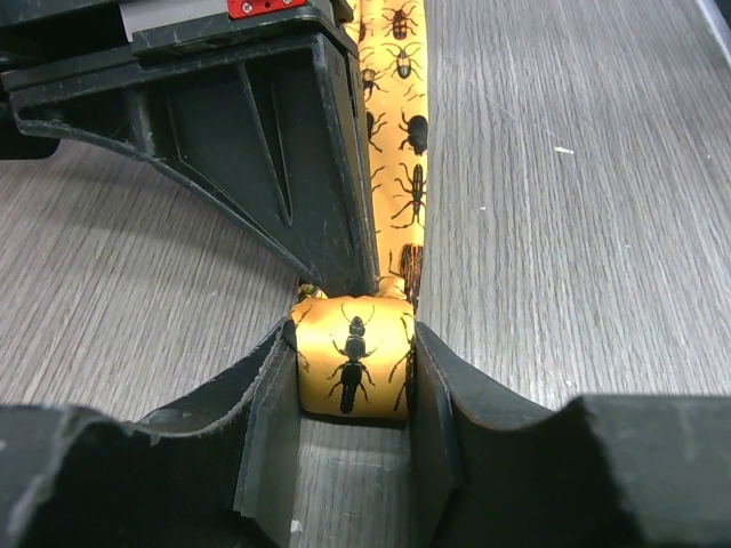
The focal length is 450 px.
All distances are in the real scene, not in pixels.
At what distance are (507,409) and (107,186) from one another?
0.19 m

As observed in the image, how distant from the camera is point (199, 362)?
0.492ft

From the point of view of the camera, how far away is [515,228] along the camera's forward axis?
0.588ft

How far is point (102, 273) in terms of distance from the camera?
0.555 ft

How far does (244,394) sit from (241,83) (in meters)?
0.09

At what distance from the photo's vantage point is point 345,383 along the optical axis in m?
0.12

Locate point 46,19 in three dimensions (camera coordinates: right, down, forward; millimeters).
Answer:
(-81, -65, 112)

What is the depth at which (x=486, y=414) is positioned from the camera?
72 mm

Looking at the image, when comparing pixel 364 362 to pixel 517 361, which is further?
pixel 517 361

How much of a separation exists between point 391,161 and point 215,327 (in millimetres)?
92

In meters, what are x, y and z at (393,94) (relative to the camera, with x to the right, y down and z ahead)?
(0.012, -0.079, 0.194)

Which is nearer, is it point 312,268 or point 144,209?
point 312,268

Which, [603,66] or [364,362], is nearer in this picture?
[364,362]

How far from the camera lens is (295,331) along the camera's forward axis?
0.13 m

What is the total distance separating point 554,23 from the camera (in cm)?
25.9

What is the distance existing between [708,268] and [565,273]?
0.181 feet

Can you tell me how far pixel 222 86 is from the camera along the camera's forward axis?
12.6 centimetres
